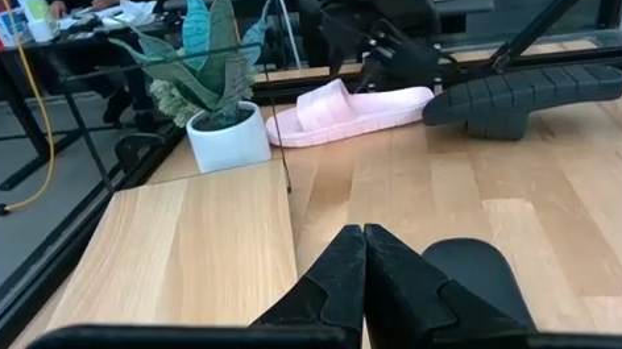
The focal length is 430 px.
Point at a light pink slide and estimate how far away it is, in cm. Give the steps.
Position in the image: (334, 116)
Edge pixels: (343, 84), (355, 134)
Span in the image = √((355 − 343)² + (134 − 84)²) = 51 px
Real span ≈ 7.6 cm
Distance from the camera = focal length × real span / span in the image = 430 × 7.6 / 51 = 64.1 cm
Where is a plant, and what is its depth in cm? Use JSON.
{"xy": [202, 83], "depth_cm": 47.8}
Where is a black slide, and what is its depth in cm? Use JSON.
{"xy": [488, 104], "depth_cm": 50.3}
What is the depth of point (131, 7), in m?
2.141
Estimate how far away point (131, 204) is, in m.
0.446
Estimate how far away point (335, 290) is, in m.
0.069
